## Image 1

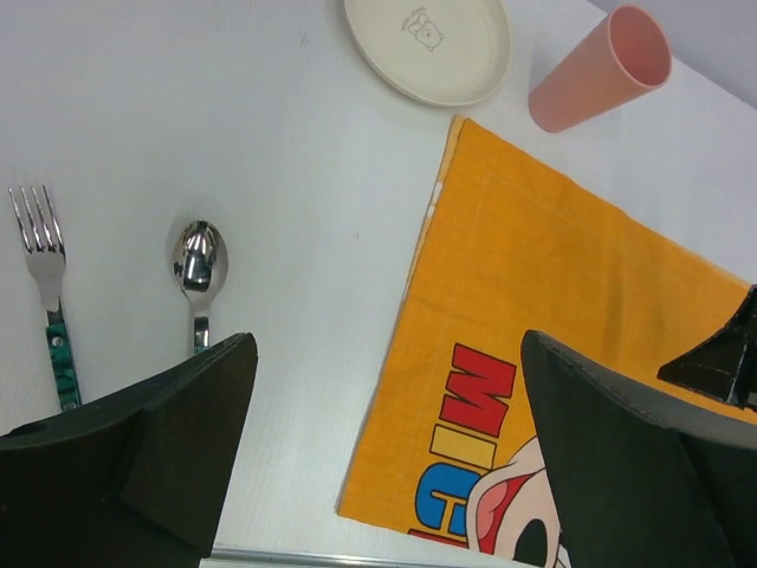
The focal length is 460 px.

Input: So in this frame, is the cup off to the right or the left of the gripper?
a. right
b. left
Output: a
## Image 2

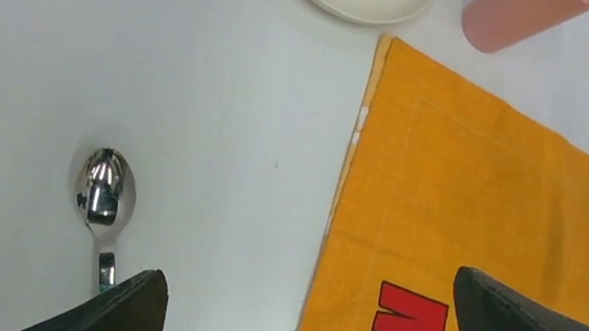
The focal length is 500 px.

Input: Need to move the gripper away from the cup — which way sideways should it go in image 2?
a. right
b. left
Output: b
